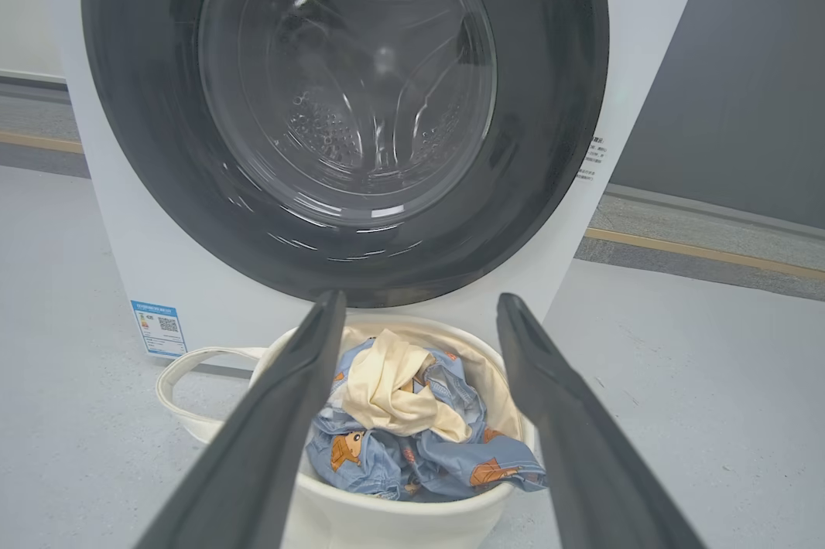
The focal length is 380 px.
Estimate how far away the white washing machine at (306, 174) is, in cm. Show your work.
Actual size ≈ 60.0 cm
Edges: (92, 174), (610, 174)
Size in pixels = 610 − 92 = 518 px
Distance from the camera = focal length × actual size / size in pixels = 380 × 60.0 / 518 = 44.0 cm
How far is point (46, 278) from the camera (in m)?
0.750
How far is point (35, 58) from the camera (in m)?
1.069
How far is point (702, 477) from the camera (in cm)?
63.0
